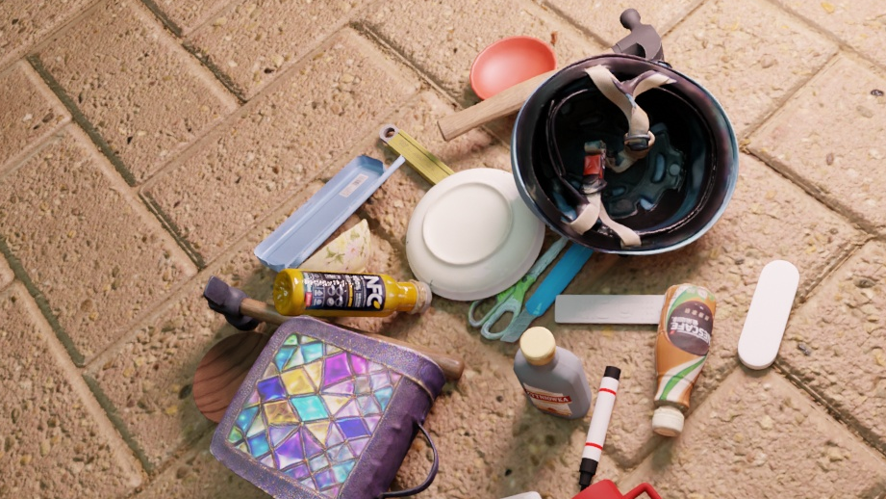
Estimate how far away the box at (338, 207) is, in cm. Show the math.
Edge pixels: (274, 271), (399, 157)
Actual span: about 21.5 cm
Span in the image = sqrt((399 - 274)^2 + (271 - 157)^2) = 169 px
Focal length: about 880 px
Depth = focal length * actual span / span in the image = 880 * 21.5 / 169 = 112.0 cm
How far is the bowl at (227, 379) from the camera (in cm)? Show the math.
Edge pixels: (255, 330), (204, 416)
Actual span: about 12.1 cm
Span in the image = sqrt((255 - 204)^2 + (416 - 330)^2) = 100 px
Depth = focal length * actual span / span in the image = 880 * 12.1 / 100 = 106.5 cm
